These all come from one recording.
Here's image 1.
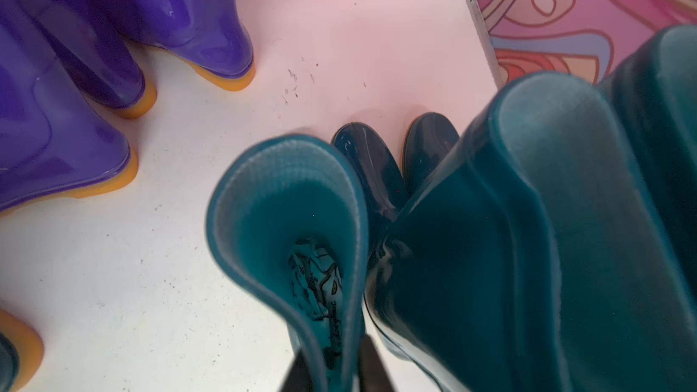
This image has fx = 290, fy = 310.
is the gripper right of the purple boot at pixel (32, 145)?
Yes.
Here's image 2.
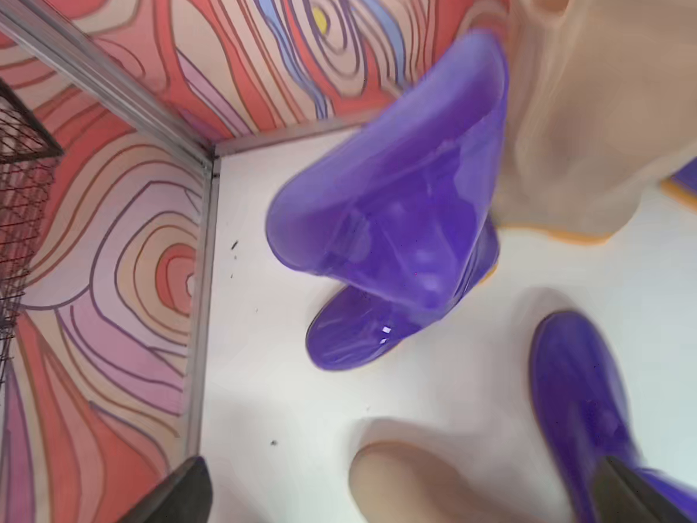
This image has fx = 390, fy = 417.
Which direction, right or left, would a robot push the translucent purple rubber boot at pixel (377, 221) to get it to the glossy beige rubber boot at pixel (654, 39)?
Right.
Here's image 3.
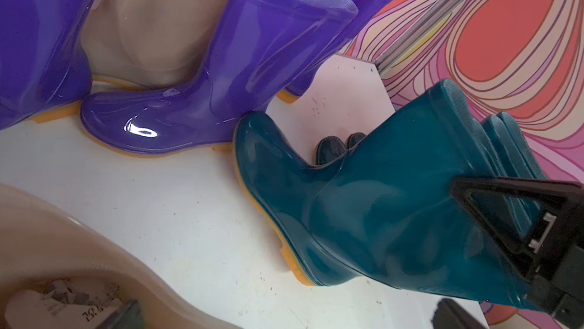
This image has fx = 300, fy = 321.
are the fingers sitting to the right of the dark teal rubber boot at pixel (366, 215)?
No.
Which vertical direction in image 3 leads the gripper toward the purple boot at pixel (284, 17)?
Up.
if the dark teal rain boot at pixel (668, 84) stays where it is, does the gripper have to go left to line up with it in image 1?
No.
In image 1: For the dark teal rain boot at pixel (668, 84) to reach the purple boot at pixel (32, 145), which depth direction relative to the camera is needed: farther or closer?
Farther.
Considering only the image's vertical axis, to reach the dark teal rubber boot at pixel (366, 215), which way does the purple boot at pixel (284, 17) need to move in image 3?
Down.
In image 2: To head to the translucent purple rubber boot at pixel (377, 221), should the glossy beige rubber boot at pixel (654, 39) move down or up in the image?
Down.
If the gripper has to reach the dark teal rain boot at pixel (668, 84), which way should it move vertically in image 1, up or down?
Up.
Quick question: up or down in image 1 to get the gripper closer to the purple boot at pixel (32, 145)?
Up.
